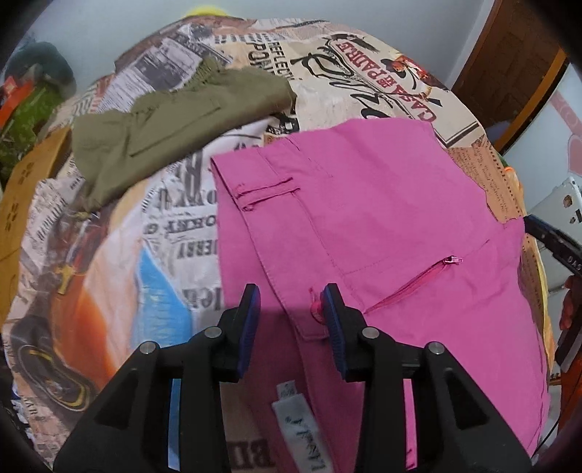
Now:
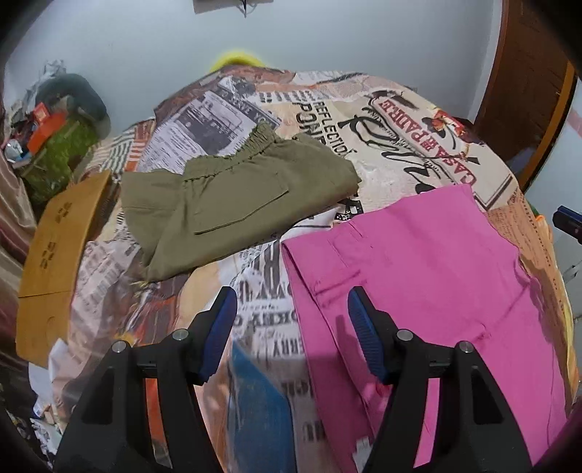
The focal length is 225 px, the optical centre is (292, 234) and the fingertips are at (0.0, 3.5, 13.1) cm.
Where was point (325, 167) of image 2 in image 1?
[260, 86]
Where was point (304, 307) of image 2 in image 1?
[226, 215]
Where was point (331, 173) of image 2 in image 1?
[264, 90]
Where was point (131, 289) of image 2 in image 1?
[72, 221]
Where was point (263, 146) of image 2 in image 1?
[206, 76]
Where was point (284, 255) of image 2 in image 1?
[212, 170]
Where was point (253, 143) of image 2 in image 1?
[198, 75]
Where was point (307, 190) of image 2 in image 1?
[239, 105]
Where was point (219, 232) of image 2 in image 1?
[151, 150]
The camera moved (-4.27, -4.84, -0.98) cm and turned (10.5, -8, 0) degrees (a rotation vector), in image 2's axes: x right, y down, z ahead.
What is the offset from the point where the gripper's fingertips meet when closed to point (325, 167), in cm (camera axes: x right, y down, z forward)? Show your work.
In image 1: (260, 86)
Lens distortion: too large to triangulate
Estimated depth ≈ 24.6 cm
Right of the camera ≈ 3.8 cm
Down from the camera ≈ -7.7 cm
Offset = (right, down, depth) - fingertips = (3.8, -7.7, 24.6) - (0.0, 3.5, 13.1) = (3.8, -11.2, 11.5) cm
Is that point where the fingertips would close? no
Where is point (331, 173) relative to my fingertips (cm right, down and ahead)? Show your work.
In image 1: (264, 90)
Lens distortion: too large to triangulate
Estimated depth ≈ 23.7 cm
Right of the camera ≈ 4.2 cm
Down from the camera ≈ -6.7 cm
Offset = (right, down, depth) - fingertips = (4.2, -6.7, 23.7) - (0.0, 3.5, 13.1) = (4.2, -10.2, 10.6) cm
Is that point where the fingertips would close? no
